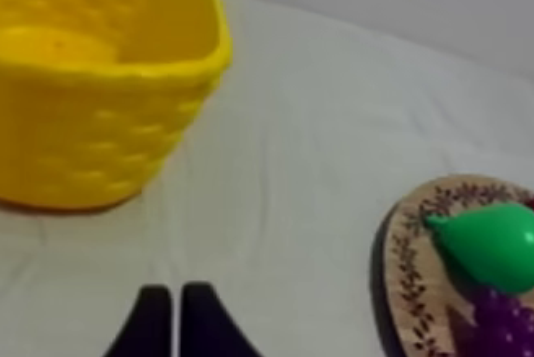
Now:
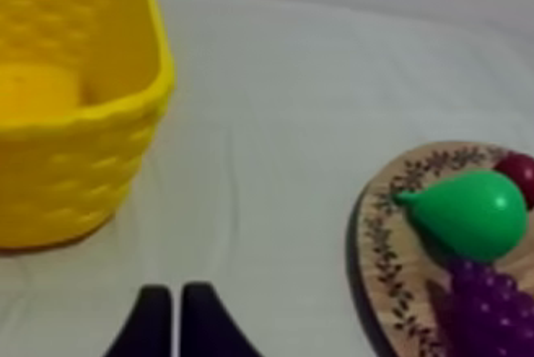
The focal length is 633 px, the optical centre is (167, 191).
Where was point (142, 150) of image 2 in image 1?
[185, 125]
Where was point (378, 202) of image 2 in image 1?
[407, 222]
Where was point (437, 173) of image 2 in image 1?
[465, 204]
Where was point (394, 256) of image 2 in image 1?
[419, 277]
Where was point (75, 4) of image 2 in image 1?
out of view
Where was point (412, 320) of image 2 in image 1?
[432, 342]
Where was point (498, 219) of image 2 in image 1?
[526, 253]
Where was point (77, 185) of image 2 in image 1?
[114, 147]
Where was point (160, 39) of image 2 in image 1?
[220, 16]
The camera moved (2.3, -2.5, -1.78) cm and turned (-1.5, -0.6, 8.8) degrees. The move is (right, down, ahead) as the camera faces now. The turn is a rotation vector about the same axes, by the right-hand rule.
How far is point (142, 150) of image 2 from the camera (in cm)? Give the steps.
Match in image 1: (185, 125)
Lens distortion: small
With the camera's turn undone = (185, 125) rotated by (1.5, 0.6, -8.8) degrees = (180, 106)
Disparity in y = 106 - 150 = -44 px
Pixels from centre = 106 - 191 = -85 px
Depth = (focal length * move down - pixels from centre * move ahead) / disparity = (633 * (-2.5) - (-85) * (-1.78)) / (-44) = (-1582.5 - 151.3) / (-44) = -1733.8 / (-44) = 39.4 cm
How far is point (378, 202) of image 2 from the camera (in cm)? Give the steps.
Match in image 1: (407, 222)
Lens distortion: too large to triangulate
Depth: about 45.6 cm
